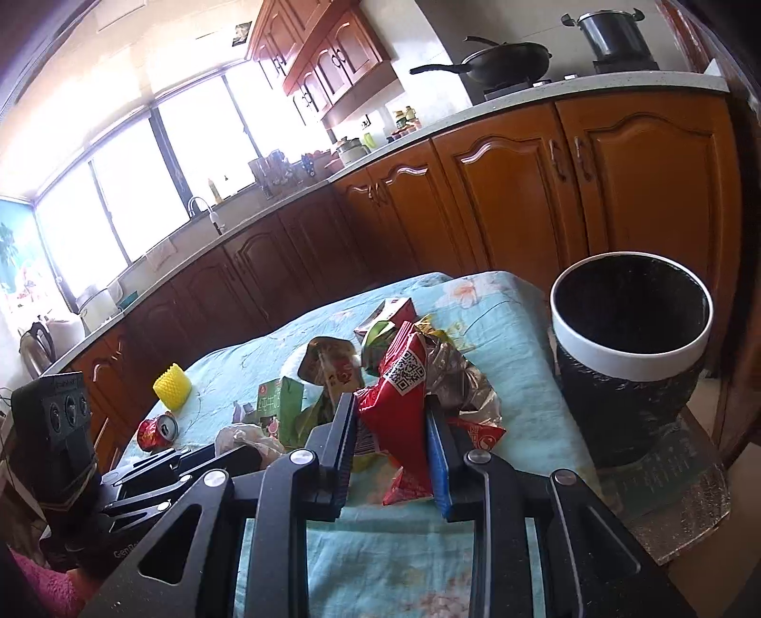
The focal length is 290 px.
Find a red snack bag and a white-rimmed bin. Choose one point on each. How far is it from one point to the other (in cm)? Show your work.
Red snack bag: pixel (392, 404), depth ≈ 11.1 cm
White-rimmed bin: pixel (632, 316), depth ≈ 28.6 cm
Offset in the image plane ≈ 32.6 cm
Depth offset = 28.6 - 11.1 = 17.5 cm
Distance = √(offset in the image plane² + depth offset²) = √(32.6² + 17.5²) = 37.0 cm
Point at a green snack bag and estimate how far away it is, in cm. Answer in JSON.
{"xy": [278, 404], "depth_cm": 27.2}
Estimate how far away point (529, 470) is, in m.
0.165
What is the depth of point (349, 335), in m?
0.444
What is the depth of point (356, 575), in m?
0.143
